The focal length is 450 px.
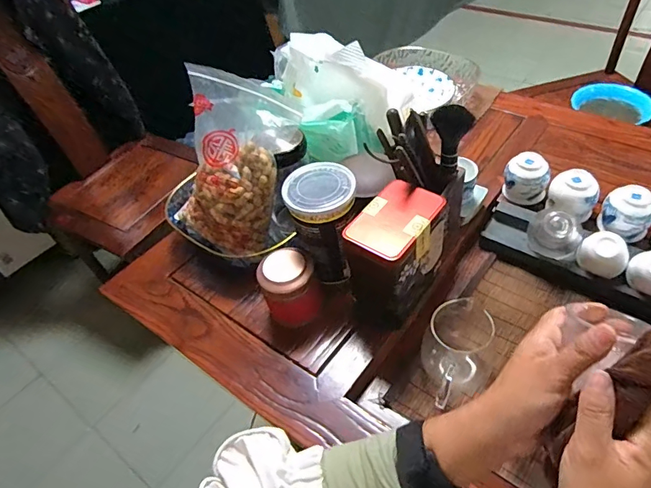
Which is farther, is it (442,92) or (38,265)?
(38,265)

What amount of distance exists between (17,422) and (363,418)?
1465 mm

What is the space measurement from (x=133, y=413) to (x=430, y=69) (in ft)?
4.117

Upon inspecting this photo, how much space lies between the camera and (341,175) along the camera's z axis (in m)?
0.539

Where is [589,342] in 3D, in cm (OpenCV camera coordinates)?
(19.2, 7.2, 31.1)

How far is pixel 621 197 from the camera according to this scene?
0.588 metres

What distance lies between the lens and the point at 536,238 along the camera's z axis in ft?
2.023

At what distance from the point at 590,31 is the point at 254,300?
2.404 meters

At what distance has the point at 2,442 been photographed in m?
1.472

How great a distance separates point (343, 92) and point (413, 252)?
0.298m

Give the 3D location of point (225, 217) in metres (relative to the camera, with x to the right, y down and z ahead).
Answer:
(-0.132, -0.035, 0.612)

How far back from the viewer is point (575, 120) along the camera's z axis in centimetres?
80.7

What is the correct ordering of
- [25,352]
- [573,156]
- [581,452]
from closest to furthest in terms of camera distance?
1. [581,452]
2. [573,156]
3. [25,352]

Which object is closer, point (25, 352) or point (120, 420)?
point (120, 420)

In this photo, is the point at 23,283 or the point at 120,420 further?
the point at 23,283

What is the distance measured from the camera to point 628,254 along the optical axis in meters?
0.576

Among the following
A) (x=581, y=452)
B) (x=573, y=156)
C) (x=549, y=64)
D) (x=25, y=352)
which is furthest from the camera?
(x=549, y=64)

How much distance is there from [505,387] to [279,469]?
19.4cm

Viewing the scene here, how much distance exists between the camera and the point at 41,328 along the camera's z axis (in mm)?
1683

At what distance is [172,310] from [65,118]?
101.4 cm

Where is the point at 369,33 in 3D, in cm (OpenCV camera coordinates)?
(25.0, -115.7, 245.7)

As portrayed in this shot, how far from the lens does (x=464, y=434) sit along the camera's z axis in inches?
13.31

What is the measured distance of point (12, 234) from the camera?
165.5 centimetres
